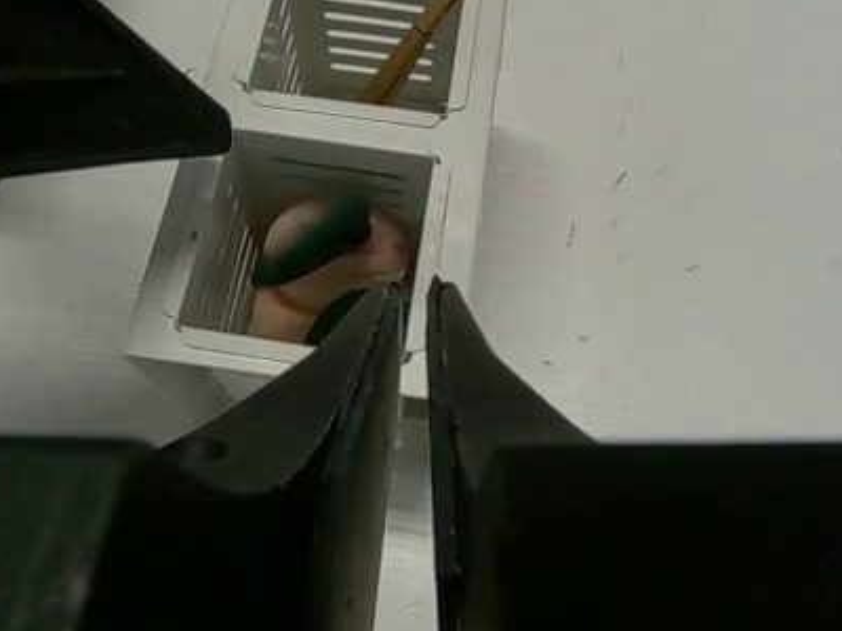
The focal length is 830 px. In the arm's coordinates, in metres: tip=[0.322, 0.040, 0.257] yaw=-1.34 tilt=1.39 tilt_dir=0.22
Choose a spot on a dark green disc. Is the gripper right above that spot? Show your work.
Dark green disc: at (312, 240)
Going straight down, the gripper lands at: (410, 513)
Gap right in the image ≈ -0.041 m
Gap up in the image ≈ 0.087 m
Image right, in the arm's axes = (cos(yaw), sin(yaw)) = (cos(-1.34), sin(-1.34)) = (0.229, -0.973)
Image up, in the arm's axes = (-sin(yaw), cos(yaw)) = (0.973, 0.229)
Move = gap right * image right + gap up * image up = -0.041 * (0.229, -0.973) + 0.087 * (0.973, 0.229) = (0.075, 0.060) m
Goal = tip + move = (0.322, 0.040) + (0.075, 0.060) = (0.397, 0.100) m
Length of the move = sqrt(0.075^2 + 0.060^2) = 0.096 m
Lined up (within 0.02 m)? 0.096 >= 0.02, so no
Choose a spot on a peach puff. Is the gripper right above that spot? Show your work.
Peach puff: at (390, 251)
Going straight down, the gripper lands at: (410, 513)
Gap right in the image ≈ -0.011 m
Gap up in the image ≈ 0.091 m
Image right, in the arm's axes = (cos(yaw), sin(yaw)) = (cos(-1.34), sin(-1.34)) = (0.229, -0.973)
Image up, in the arm's axes = (-sin(yaw), cos(yaw)) = (0.973, 0.229)
Move = gap right * image right + gap up * image up = -0.011 * (0.229, -0.973) + 0.091 * (0.973, 0.229) = (0.086, 0.032) m
Goal = tip + move = (0.322, 0.040) + (0.086, 0.032) = (0.408, 0.072) m
Length of the move = sqrt(0.086^2 + 0.032^2) = 0.092 m
Lined up (within 0.02 m)? 0.092 >= 0.02, so no
